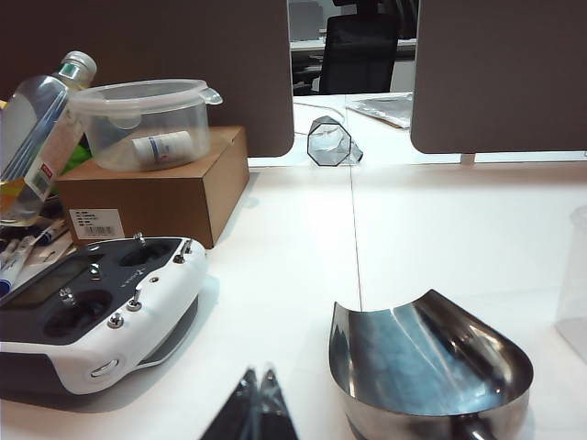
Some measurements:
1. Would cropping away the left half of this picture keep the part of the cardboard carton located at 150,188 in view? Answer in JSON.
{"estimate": "no"}
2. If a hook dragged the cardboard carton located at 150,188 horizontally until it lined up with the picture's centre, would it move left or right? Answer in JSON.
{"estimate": "right"}
